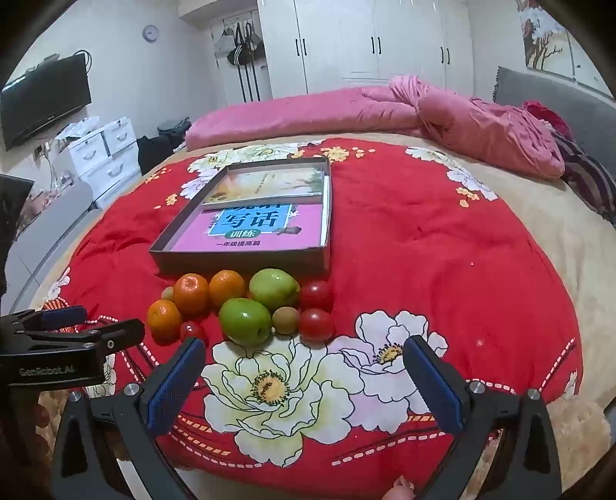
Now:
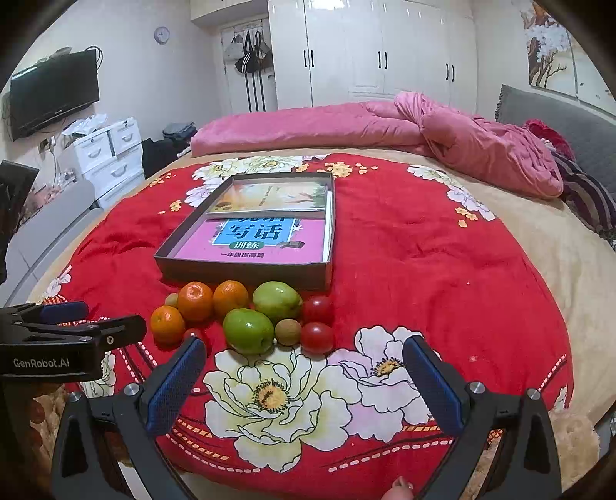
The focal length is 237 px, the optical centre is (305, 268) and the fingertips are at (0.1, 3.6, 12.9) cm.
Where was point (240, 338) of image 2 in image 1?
[237, 329]
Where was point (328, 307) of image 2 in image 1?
[327, 293]
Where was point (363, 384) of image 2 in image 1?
[365, 372]
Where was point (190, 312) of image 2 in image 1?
[186, 305]
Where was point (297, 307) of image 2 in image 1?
[294, 293]
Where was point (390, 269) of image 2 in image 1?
[390, 251]
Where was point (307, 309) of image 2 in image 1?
[305, 296]
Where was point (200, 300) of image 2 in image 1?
[195, 291]
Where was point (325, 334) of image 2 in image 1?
[324, 321]
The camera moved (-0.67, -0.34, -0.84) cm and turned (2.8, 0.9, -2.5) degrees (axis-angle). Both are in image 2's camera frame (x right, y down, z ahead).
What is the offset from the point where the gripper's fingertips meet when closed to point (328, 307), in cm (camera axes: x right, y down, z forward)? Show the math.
Same point in image 1: (327, 293)
Lens distortion: small
Without the rotation = (327, 293) rotated by (-2.8, -0.9, 2.5) degrees = (322, 306)
Disparity in x = 322 - 328 = -6 px, too small to triangulate
Estimated depth ~ 22.0 cm
Right of the camera = (x - centre x) * depth / focal length = (328 - 305) * 22.0 / 237 = 2.1 cm
Down from the camera = (y - centre y) * depth / focal length = (307 - 268) * 22.0 / 237 = 3.6 cm
Offset = (right, down, depth) - fingertips = (2.1, 3.6, 22.0) - (0.1, 3.6, 12.9) = (2.0, 0.0, 9.1) cm
Would closing now pinch that exact spot? no
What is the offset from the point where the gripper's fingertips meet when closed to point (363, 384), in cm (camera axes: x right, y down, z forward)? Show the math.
Same point in image 1: (365, 372)
Lens distortion: too large to triangulate
Estimated depth ~ 17.1 cm
Right of the camera ~ 4.7 cm
Down from the camera ~ 9.3 cm
Offset = (right, down, depth) - fingertips = (4.7, 9.3, 17.1) - (0.1, 3.6, 12.9) = (4.6, 5.7, 4.2) cm
Would closing now pinch that exact spot? no
